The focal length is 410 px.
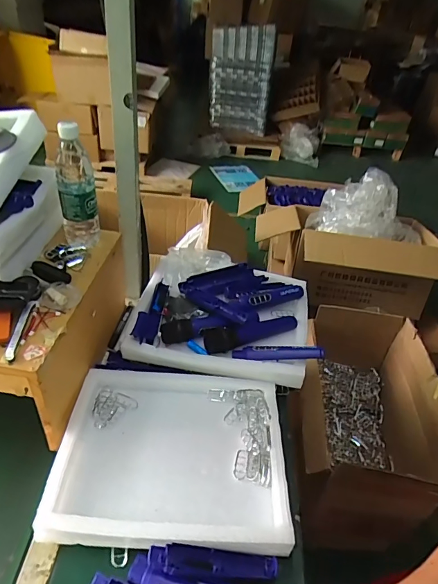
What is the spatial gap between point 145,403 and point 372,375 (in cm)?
86.2

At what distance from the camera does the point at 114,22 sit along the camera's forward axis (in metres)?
0.690

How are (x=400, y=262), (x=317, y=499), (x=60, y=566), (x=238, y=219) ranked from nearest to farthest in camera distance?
1. (x=60, y=566)
2. (x=317, y=499)
3. (x=400, y=262)
4. (x=238, y=219)

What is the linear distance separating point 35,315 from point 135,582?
1.300ft

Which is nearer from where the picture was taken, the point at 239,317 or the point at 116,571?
the point at 116,571

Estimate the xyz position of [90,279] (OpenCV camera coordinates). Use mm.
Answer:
(-227, -23, 718)

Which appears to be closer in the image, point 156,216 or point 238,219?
point 156,216

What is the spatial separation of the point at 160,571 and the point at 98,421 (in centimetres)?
25.6

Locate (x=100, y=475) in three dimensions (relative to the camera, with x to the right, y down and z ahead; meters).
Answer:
(-0.177, 0.275, 0.609)

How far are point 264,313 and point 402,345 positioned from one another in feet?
1.801

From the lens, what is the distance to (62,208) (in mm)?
755

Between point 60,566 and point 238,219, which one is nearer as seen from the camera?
point 60,566

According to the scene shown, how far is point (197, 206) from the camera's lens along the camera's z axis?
1.452 meters

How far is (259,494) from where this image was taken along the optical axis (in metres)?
0.619

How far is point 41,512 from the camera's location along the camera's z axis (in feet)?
1.791

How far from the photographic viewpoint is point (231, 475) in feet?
2.105

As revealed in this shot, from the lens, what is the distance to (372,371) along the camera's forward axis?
131.7 cm

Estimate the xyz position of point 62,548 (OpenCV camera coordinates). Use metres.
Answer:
(-0.213, 0.350, 0.554)

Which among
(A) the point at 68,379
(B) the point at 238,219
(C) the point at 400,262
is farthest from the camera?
(B) the point at 238,219

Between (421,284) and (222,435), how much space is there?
1.182 m

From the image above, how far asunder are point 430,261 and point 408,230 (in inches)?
11.50

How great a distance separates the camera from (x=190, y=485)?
61.9 cm

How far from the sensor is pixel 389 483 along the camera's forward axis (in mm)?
853
